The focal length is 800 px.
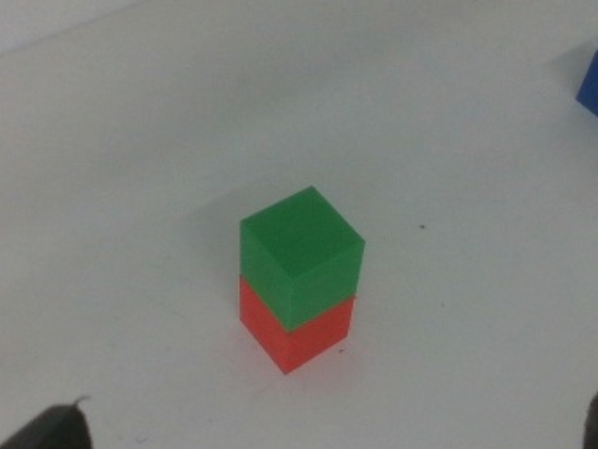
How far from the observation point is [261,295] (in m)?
0.47

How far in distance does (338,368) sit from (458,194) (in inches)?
7.11

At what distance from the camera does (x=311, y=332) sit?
0.48m

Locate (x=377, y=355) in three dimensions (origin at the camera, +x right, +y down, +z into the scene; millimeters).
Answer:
(50, 85, 515)

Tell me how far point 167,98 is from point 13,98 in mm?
125

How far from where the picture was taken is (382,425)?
48.4cm

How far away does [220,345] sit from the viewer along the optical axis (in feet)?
1.70

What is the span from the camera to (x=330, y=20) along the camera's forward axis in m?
0.76

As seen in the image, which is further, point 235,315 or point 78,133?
point 78,133

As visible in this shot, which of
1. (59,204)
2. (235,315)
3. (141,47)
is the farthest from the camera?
(141,47)

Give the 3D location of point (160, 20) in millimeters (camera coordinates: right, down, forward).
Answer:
(-128, -188, 752)

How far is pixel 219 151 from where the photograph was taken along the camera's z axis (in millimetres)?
644

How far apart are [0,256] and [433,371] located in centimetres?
30.6

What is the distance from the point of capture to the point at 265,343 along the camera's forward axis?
0.51 meters

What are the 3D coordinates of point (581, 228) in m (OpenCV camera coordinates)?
(0.209, 0.003, 0.593)

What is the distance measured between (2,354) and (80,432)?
0.42m

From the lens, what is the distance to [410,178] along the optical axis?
24.40 inches

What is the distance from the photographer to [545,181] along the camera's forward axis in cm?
62.0

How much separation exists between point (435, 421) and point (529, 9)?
44.6 centimetres

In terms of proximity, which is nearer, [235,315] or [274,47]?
[235,315]

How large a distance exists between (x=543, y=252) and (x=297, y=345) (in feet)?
0.68

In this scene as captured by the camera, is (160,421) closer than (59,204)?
Yes

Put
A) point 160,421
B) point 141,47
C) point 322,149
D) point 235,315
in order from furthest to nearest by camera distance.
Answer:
1. point 141,47
2. point 322,149
3. point 235,315
4. point 160,421
